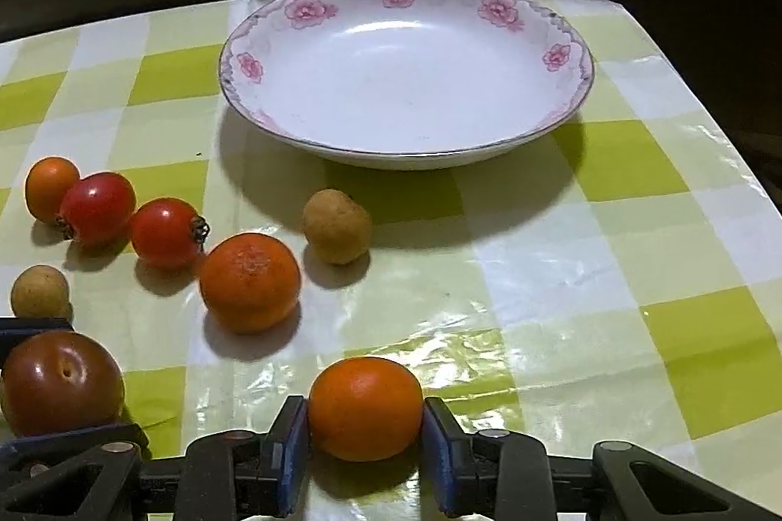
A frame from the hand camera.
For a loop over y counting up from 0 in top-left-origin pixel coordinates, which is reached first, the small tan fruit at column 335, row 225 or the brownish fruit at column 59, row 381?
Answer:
the small tan fruit
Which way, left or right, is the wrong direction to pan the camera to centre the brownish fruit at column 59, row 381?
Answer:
right
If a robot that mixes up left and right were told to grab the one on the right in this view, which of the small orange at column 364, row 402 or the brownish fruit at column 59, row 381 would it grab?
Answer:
the brownish fruit
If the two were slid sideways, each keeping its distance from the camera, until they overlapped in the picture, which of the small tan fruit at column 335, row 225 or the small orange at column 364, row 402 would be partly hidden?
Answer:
the small tan fruit
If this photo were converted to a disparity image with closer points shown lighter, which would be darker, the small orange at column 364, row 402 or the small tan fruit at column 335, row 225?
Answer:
the small tan fruit
